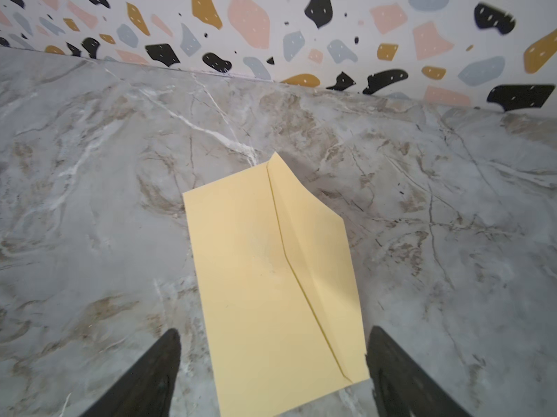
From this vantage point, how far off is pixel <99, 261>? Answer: About 25.6 centimetres.
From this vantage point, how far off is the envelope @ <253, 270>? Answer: About 23.4 centimetres.
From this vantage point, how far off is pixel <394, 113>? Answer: About 29.1 centimetres.
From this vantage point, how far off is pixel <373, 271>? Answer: About 22.3 centimetres.
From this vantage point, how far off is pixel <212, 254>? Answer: About 24.5 centimetres.
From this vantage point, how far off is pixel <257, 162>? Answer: About 28.4 centimetres.
